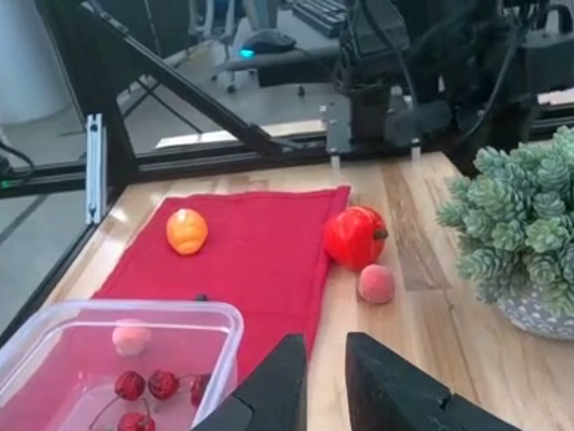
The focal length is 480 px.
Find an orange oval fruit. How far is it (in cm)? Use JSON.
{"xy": [188, 230], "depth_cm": 51.6}
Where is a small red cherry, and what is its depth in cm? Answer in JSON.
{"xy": [163, 383], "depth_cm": 35.6}
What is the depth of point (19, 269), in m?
2.194
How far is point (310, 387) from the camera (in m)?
0.352
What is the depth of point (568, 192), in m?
0.293
